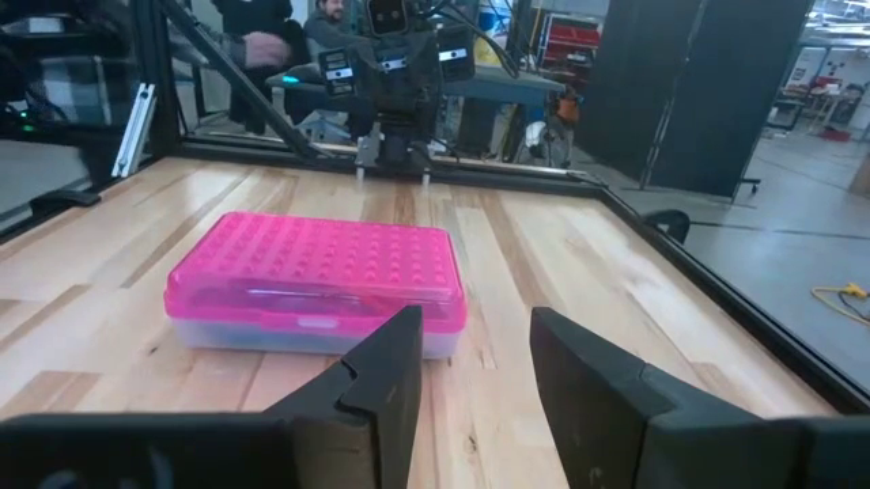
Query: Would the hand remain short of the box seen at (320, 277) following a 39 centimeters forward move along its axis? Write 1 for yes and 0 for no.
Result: 0
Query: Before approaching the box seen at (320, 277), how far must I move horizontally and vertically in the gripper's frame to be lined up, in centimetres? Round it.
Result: left by 9 / down by 7
